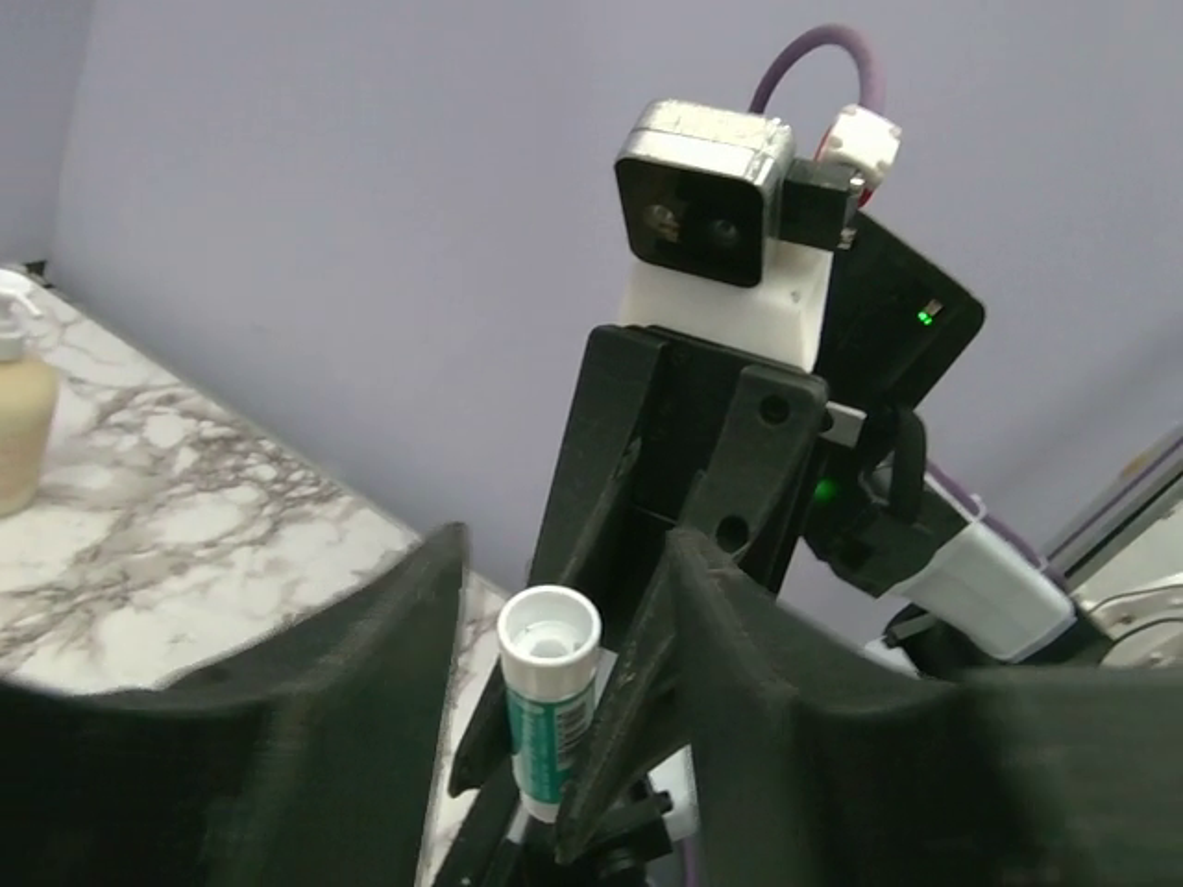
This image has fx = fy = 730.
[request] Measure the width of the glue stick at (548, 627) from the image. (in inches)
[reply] 0.7 inches
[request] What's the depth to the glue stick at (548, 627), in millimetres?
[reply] 142 millimetres
